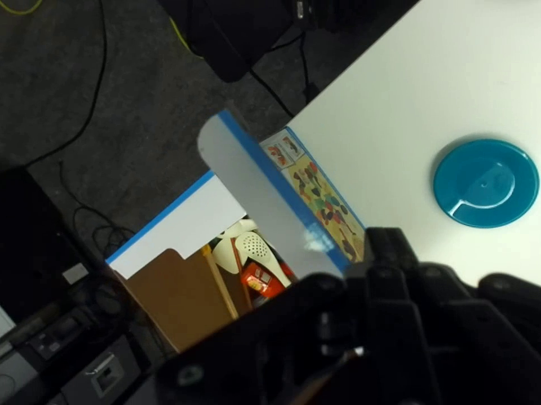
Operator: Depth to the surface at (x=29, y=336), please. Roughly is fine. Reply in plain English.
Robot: 2.4 m or so.
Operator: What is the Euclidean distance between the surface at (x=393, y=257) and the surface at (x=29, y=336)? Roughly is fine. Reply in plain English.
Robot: 2.7 m
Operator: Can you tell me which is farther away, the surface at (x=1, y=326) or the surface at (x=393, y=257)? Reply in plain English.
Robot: I'd go with the surface at (x=1, y=326).
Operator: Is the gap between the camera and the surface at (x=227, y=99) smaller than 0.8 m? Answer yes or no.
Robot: No.
